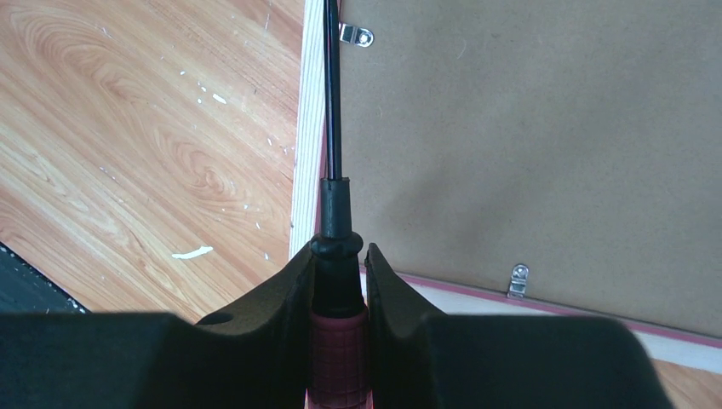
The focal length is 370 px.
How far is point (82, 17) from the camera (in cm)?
21.4
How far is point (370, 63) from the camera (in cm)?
18.4
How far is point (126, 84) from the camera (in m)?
0.221
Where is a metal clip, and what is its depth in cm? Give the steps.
Position in the image: (519, 273)
Edges: (515, 297), (522, 264)
Span in the image = sqrt((522 - 515)**2 + (297 - 264)**2) = 34 px
Physical span ~ 1.9 cm
Depth = focal length * physical span / span in the image = 370 * 1.9 / 34 = 20.7 cm
